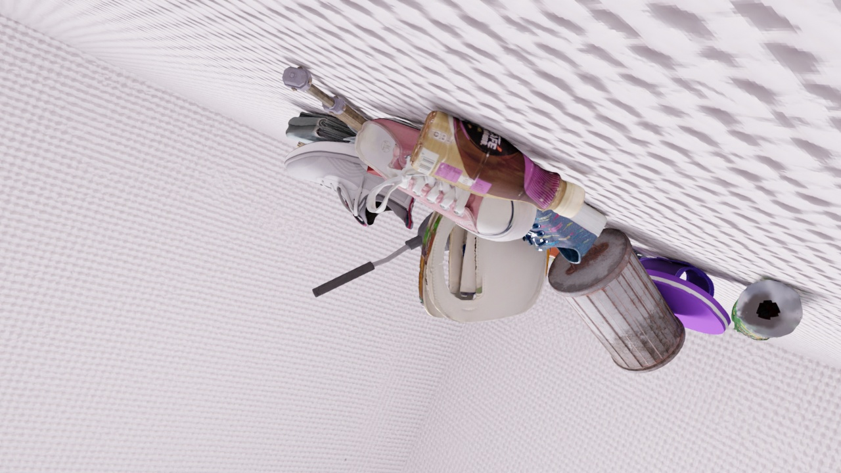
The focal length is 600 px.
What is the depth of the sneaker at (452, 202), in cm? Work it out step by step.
Opposite edges: (361, 128), (524, 235)
Physical size across the line of sight ≈ 21.0 cm
Size in pixels = √((524 - 361)² + (235 - 128)²) = 195 px
Depth = focal length × physical size / size in pixels = 600 × 21.0 / 195 = 64.6 cm
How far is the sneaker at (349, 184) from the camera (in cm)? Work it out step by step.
Opposite edges: (295, 148), (411, 228)
Physical size across the line of sight ≈ 23.0 cm
Size in pixels = √((411 - 295)² + (228 - 148)²) = 141 px
Depth = focal length × physical size / size in pixels = 600 × 23.0 / 141 = 97.9 cm
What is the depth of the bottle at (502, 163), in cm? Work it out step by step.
Opposite edges: (418, 136), (584, 202)
Physical size across the line of sight ≈ 16.9 cm
Size in pixels = √((584 - 418)² + (202 - 136)²) = 179 px
Depth = focal length × physical size / size in pixels = 600 × 16.9 / 179 = 56.6 cm
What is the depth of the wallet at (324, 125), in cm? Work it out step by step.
Opposite edges: (285, 133), (355, 133)
Physical size across the line of sight ≈ 12.1 cm
Size in pixels = 355 - 285 = 70 px
Depth = focal length × physical size / size in pixels = 600 × 12.1 / 70 = 103.7 cm
